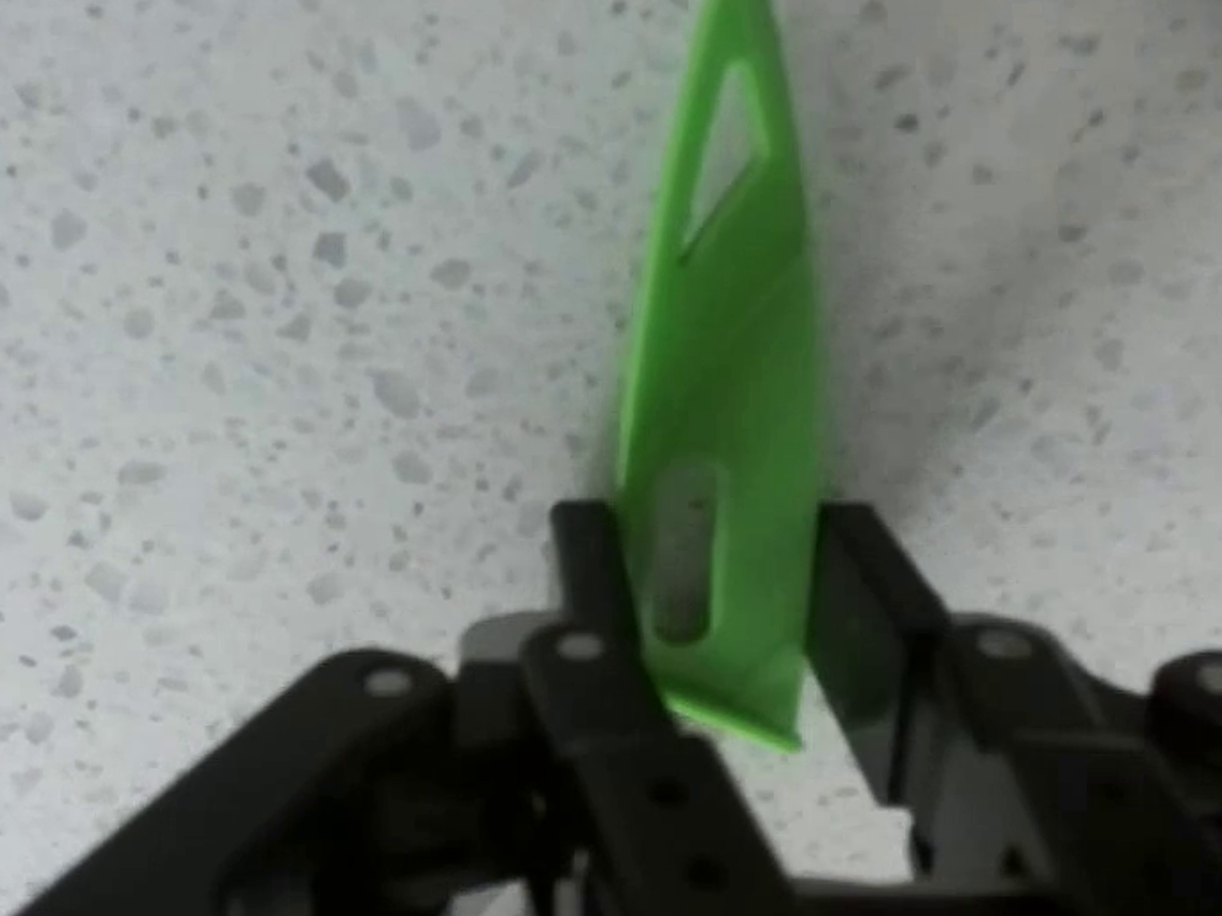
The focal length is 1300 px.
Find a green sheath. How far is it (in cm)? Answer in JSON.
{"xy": [756, 351], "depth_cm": 15.6}
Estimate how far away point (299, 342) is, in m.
0.160
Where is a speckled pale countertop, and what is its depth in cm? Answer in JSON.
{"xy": [123, 351], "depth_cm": 15.9}
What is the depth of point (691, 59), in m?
0.145
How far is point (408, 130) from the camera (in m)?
0.151
